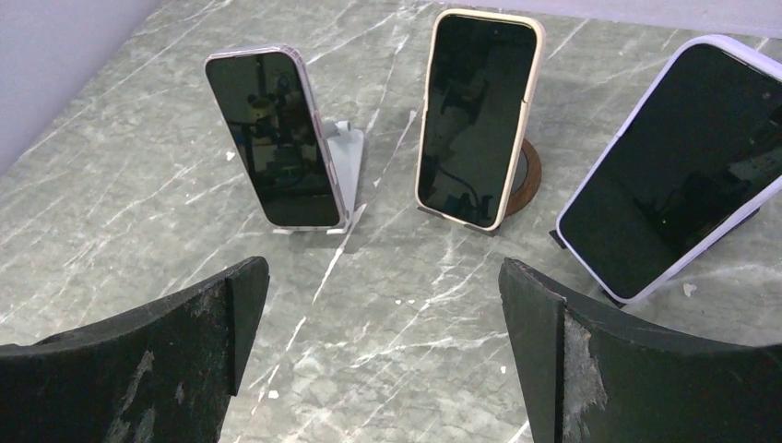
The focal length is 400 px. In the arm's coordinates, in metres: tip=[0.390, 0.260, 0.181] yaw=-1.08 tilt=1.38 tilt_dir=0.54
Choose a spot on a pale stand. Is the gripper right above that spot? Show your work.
Pale stand: at (343, 136)
Where the gripper would land: (443, 354)
Error right in the image ≈ -0.085 m
Error up in the image ≈ 0.205 m
Image right, in the arm's axes = (cos(yaw), sin(yaw)) = (cos(-1.08), sin(-1.08)) = (0.471, -0.882)
Image up, in the arm's axes = (-sin(yaw), cos(yaw)) = (0.882, 0.471)
Move = error right × image right + error up × image up = -0.085 × (0.471, -0.882) + 0.205 × (0.882, 0.471) = (0.141, 0.172) m
New position = tip + move = (0.390, 0.260) + (0.141, 0.172) = (0.531, 0.432) m
Distance to move = √(0.141² + 0.172²) = 0.222 m
Lined up (within 0.02 m)? 0.222 ≥ 0.02, so no
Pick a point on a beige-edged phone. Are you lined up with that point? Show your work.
Beige-edged phone: at (487, 43)
Where the gripper would land: (443, 354)
Error right in the image ≈ 0.054 m
Error up in the image ≈ 0.165 m
Image right, in the arm's axes = (cos(yaw), sin(yaw)) = (cos(-1.08), sin(-1.08)) = (0.471, -0.882)
Image up, in the arm's axes = (-sin(yaw), cos(yaw)) = (0.882, 0.471)
Move = error right × image right + error up × image up = 0.054 × (0.471, -0.882) + 0.165 × (0.882, 0.471) = (0.171, 0.030) m
New position = tip + move = (0.390, 0.260) + (0.171, 0.030) = (0.561, 0.290) m
Distance to move = √(0.171² + 0.030²) = 0.174 m
Lined up (within 0.02 m)? 0.174 ≥ 0.02, so no
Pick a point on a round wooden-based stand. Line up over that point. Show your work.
Round wooden-based stand: at (527, 177)
Where the gripper would land: (443, 354)
Error right in the image ≈ 0.080 m
Error up in the image ≈ 0.137 m
Image right, in the arm's axes = (cos(yaw), sin(yaw)) = (cos(-1.08), sin(-1.08)) = (0.471, -0.882)
Image up, in the arm's axes = (-sin(yaw), cos(yaw)) = (0.882, 0.471)
Move = error right × image right + error up × image up = 0.080 × (0.471, -0.882) + 0.137 × (0.882, 0.471) = (0.159, -0.006) m
New position = tip + move = (0.390, 0.260) + (0.159, -0.006) = (0.549, 0.254) m
Distance to move = √(0.159² + (-0.006)²) = 0.159 m
Lined up to begin with (within 0.02 m)? 0.159 ≥ 0.02, so no
